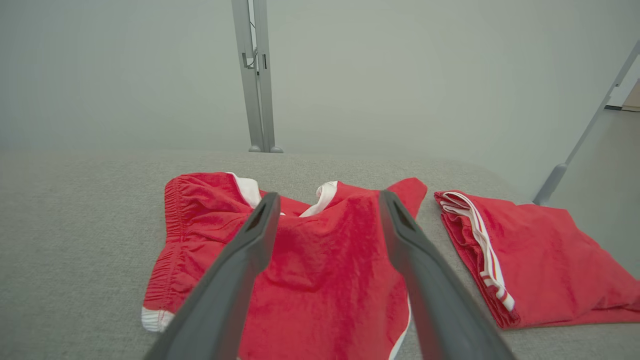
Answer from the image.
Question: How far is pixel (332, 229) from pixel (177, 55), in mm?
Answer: 685 mm

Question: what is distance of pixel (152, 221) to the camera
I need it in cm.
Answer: 29.4 cm

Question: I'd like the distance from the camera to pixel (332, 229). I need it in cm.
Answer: 21.3 cm

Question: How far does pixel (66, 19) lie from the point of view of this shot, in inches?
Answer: 23.4 in

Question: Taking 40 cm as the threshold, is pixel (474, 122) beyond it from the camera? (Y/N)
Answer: Y

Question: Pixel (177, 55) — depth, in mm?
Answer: 641 mm

